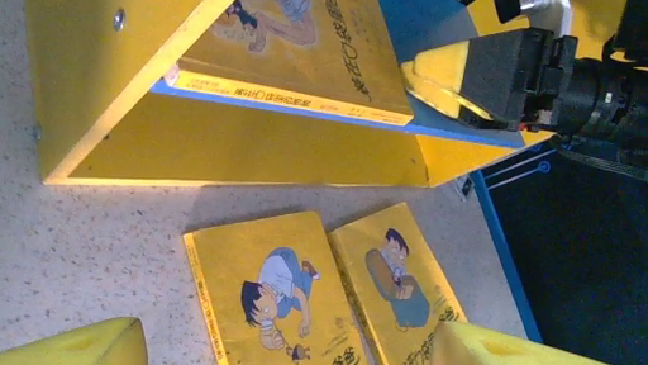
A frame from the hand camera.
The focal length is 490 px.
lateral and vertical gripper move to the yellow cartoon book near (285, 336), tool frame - Left: 0.2 centimetres and down: 23.2 centimetres.
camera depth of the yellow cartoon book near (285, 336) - 40.0 centimetres.
